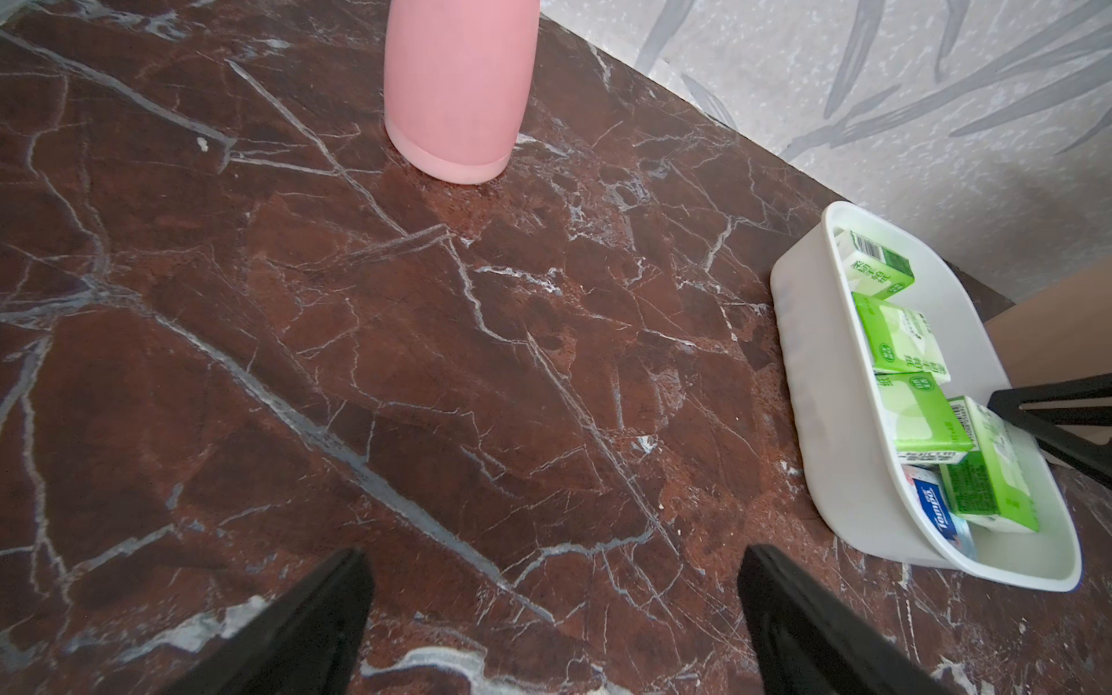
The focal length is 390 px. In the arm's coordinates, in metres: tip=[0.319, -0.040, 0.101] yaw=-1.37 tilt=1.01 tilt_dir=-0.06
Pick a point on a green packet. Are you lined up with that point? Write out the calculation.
Green packet: at (928, 435)
Where the gripper would land if it went straight down: (474, 567)
Gap right in the image ≈ 0.268 m
Gap up in the image ≈ 0.067 m
Image right, in the arm's axes = (cos(yaw), sin(yaw)) = (cos(-1.37), sin(-1.37)) = (0.199, -0.980)
Image up, in the arm's axes = (-sin(yaw), cos(yaw)) = (0.980, 0.199)
Move = gap right × image right + gap up × image up = 0.268 × (0.199, -0.980) + 0.067 × (0.980, 0.199) = (0.119, -0.249) m
Goal = tip + move = (0.319, -0.040) + (0.119, -0.249) = (0.438, -0.289) m
Distance to move = √(0.119² + (-0.249)²) = 0.276 m
Lined up (within 0.02 m)? 0.276 ≥ 0.02, so no
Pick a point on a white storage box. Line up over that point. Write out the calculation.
White storage box: at (863, 498)
Where the gripper would land if it went straight down: (474, 567)
Gap right in the image ≈ 0.207 m
Gap up in the image ≈ 0.031 m
Image right, in the arm's axes = (cos(yaw), sin(yaw)) = (cos(-1.37), sin(-1.37)) = (0.199, -0.980)
Image up, in the arm's axes = (-sin(yaw), cos(yaw)) = (0.980, 0.199)
Move = gap right × image right + gap up × image up = 0.207 × (0.199, -0.980) + 0.031 × (0.980, 0.199) = (0.072, -0.197) m
Goal = tip + move = (0.319, -0.040) + (0.072, -0.197) = (0.391, -0.237) m
Distance to move = √(0.072² + (-0.197)²) = 0.210 m
Already lined up (within 0.02 m)? 0.210 ≥ 0.02, so no
